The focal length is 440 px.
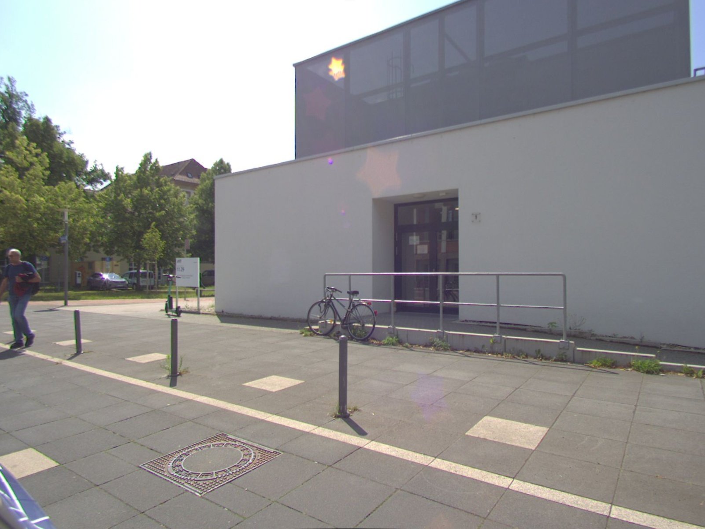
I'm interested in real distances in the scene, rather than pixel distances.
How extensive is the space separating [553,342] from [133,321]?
36.5 ft

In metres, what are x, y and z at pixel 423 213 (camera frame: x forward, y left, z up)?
(13.13, -2.13, 1.48)

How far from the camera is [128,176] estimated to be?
3070cm

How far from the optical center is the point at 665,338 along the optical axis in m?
7.41

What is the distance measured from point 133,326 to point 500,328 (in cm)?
927

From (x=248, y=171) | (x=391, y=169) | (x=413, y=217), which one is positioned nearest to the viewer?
(x=391, y=169)

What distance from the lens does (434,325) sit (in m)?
8.83

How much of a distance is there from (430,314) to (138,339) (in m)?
6.77

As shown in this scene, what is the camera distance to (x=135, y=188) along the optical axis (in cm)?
3068

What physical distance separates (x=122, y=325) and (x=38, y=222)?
63.5ft

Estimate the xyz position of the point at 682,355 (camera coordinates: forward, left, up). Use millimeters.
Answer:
(6867, -5150, -1378)

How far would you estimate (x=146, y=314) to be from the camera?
1502 centimetres

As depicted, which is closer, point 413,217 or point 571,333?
point 571,333

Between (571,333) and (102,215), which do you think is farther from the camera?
(102,215)

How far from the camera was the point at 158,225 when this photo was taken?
31481 mm

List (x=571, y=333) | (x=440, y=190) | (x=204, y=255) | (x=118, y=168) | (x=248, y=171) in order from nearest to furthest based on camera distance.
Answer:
(x=571, y=333), (x=440, y=190), (x=248, y=171), (x=118, y=168), (x=204, y=255)

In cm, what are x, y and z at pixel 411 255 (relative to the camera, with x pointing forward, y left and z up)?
(1268, -170, 27)

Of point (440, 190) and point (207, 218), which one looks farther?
point (207, 218)

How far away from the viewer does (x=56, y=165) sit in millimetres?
37262

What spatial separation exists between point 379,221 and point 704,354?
270 inches

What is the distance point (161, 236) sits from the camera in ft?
103

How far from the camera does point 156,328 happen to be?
11.3 metres

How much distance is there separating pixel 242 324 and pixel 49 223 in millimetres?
20635
